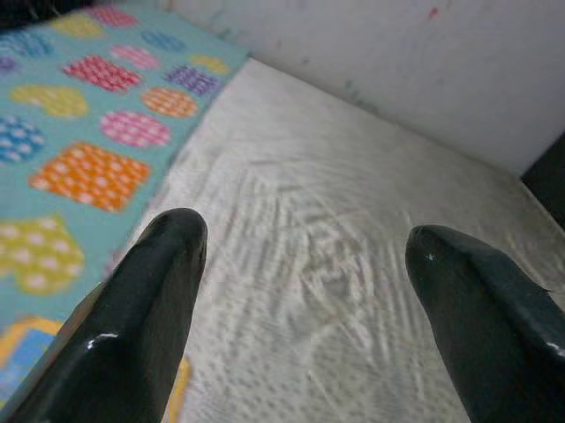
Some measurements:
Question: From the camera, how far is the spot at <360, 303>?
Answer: 22.9 inches.

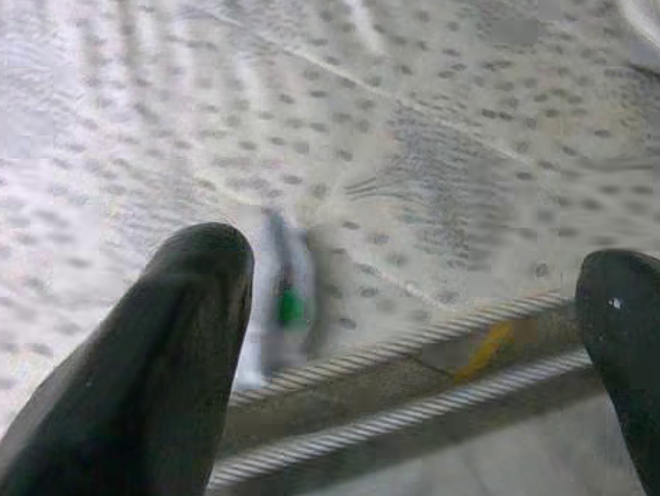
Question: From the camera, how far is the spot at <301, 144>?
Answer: 13.5 inches.

